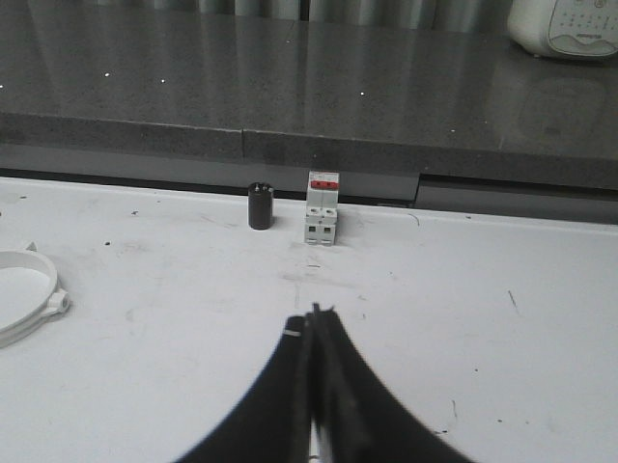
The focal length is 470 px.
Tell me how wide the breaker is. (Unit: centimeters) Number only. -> 3.4
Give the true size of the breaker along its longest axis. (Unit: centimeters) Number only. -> 8.3
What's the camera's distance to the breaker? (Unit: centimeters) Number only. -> 52.8
